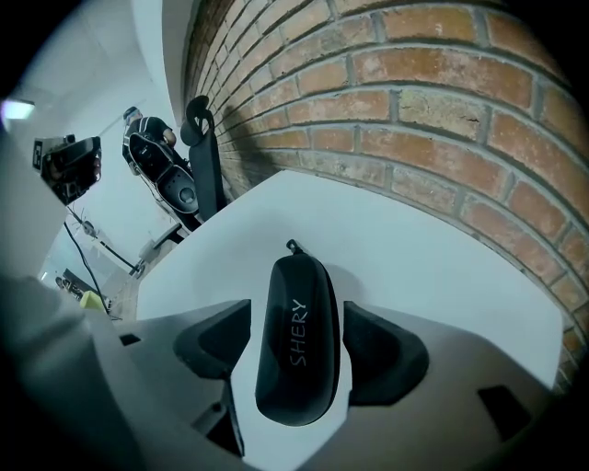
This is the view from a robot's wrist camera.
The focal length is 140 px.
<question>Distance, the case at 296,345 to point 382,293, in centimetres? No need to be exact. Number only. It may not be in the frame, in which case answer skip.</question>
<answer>12</answer>
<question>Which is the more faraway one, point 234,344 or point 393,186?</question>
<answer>point 393,186</answer>
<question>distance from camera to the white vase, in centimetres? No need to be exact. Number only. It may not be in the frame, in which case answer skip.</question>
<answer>skip</answer>
